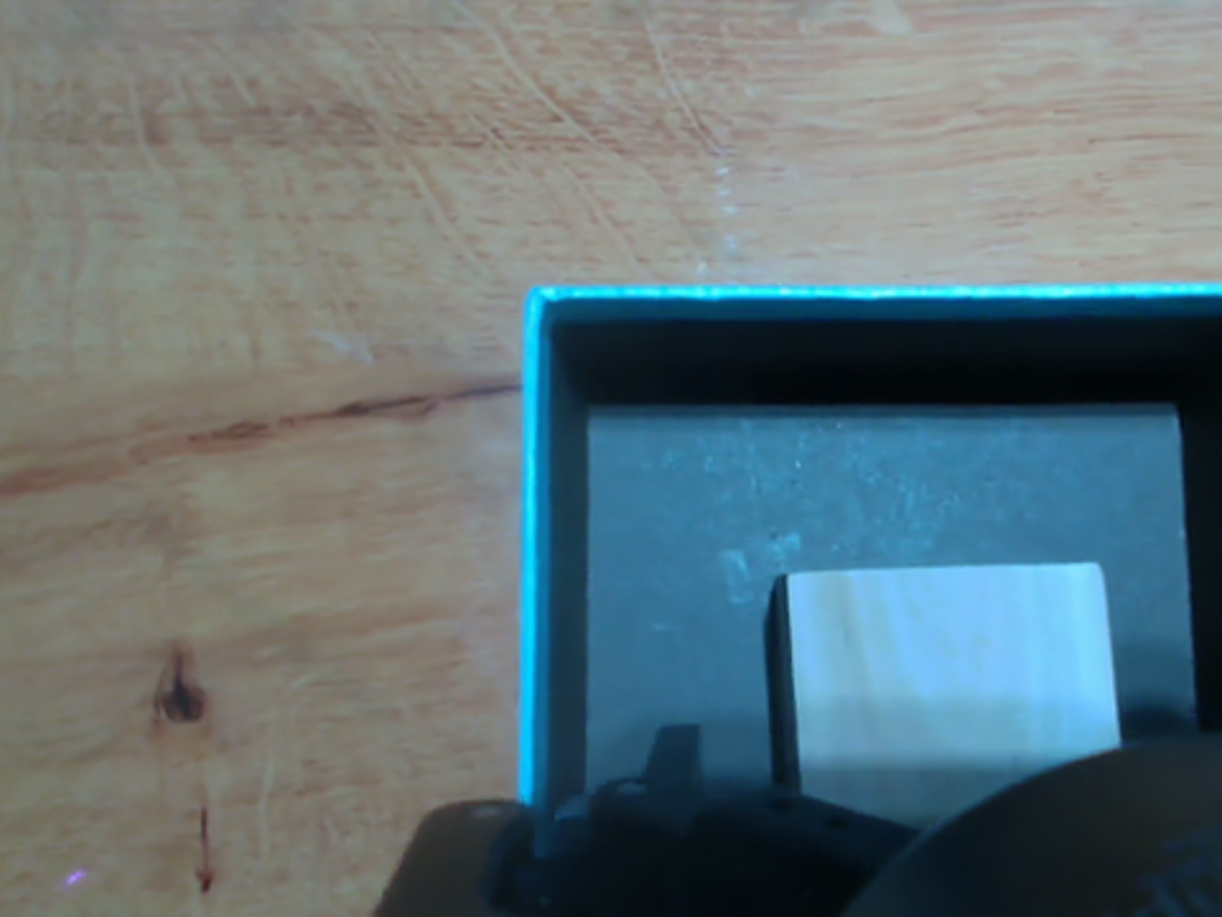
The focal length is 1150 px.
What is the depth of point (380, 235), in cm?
28.4
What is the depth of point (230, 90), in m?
0.288
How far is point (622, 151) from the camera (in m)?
0.288
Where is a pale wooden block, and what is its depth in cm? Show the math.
Pixel: (950, 658)
Endpoints: (795, 703), (1113, 683)
Size in pixels = sqrt((1113 - 795)**2 + (703 - 683)**2) = 319 px
Real size ~ 5.7 cm
Depth = focal length * real size / size in pixels = 1150 * 5.7 / 319 = 20.5 cm
